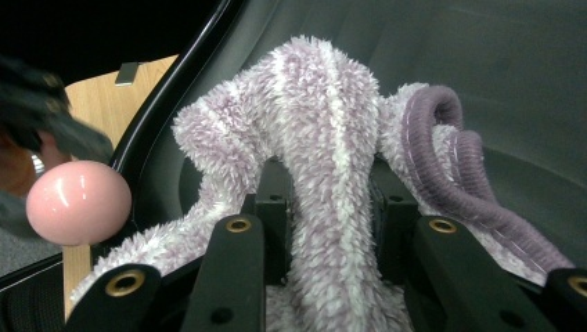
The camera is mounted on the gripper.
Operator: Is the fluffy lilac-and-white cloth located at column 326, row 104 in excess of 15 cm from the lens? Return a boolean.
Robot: false
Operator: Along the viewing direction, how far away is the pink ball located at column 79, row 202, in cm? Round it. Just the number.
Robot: 10
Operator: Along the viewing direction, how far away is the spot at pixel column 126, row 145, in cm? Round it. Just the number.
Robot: 13
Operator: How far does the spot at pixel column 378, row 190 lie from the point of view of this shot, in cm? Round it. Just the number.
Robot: 8
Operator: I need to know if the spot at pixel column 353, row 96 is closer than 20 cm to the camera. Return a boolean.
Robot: true
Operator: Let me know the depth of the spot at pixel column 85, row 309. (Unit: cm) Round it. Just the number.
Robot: 5
